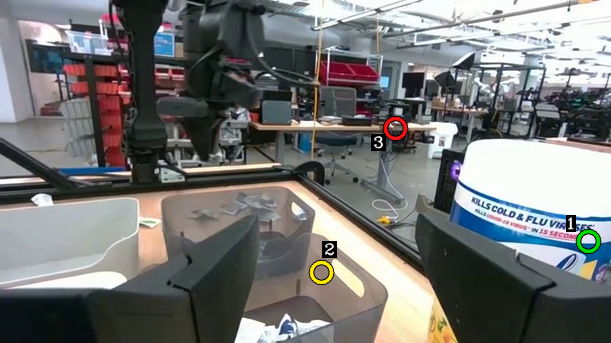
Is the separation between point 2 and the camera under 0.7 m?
Yes.
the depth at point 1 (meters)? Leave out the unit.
0.20
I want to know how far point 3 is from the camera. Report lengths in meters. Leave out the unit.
2.64
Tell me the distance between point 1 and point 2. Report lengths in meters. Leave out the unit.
0.25
